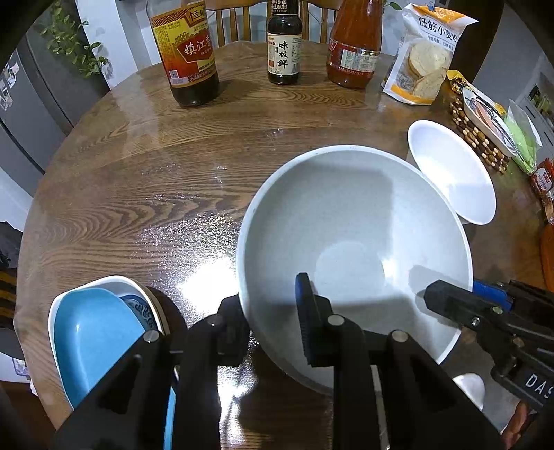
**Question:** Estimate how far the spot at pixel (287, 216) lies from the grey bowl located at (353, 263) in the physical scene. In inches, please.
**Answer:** roughly 2.4 inches

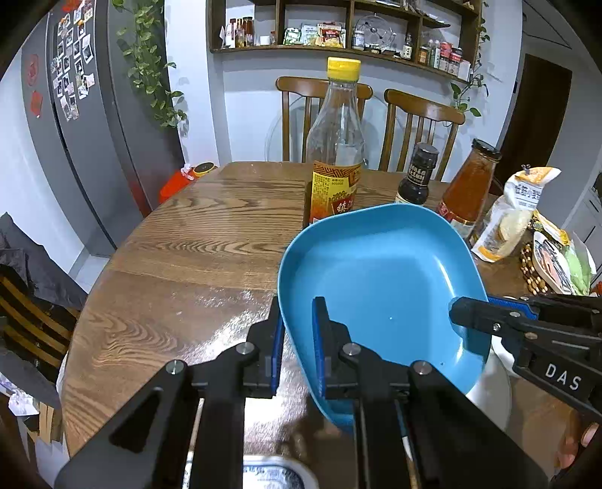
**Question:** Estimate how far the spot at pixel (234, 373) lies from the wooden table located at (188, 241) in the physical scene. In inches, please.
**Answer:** roughly 12.3 inches

